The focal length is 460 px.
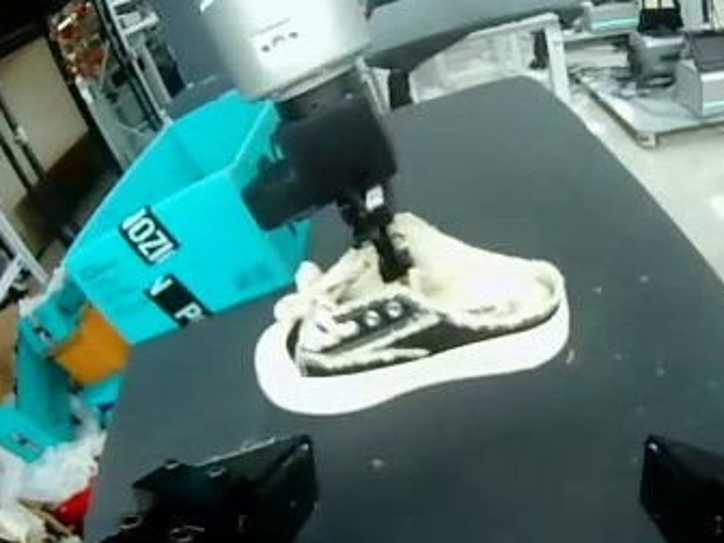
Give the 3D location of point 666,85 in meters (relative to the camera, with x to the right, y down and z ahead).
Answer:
(1.475, -0.984, 1.784)

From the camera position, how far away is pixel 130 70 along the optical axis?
3287 mm

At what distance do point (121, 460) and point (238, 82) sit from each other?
0.413 meters

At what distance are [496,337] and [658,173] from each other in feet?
5.342

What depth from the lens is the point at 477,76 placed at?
106.29 inches

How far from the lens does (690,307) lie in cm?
29.3

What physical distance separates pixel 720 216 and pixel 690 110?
0.677 metres

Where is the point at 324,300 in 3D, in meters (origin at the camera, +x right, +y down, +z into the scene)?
(-0.028, 0.021, 0.340)

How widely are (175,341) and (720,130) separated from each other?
2189 millimetres

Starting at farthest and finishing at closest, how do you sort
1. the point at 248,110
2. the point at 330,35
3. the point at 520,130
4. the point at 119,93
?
the point at 119,93 → the point at 248,110 → the point at 520,130 → the point at 330,35

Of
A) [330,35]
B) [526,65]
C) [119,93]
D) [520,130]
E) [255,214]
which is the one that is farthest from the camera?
[119,93]

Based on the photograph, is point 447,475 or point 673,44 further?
point 673,44

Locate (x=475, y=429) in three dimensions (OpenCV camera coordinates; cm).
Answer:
(7.8, 11.4, 30.6)

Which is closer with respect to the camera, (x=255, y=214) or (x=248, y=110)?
(x=255, y=214)

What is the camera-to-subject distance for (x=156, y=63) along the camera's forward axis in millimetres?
3472

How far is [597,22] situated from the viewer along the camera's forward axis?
8.406 ft

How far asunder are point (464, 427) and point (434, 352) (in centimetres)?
6.3

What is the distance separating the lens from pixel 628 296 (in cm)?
32.8

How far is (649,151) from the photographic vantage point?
1.588 meters

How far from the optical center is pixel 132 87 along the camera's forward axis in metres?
3.377

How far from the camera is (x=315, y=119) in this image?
0.891ft

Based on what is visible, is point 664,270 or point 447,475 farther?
point 664,270

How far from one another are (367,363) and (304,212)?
4.45 inches
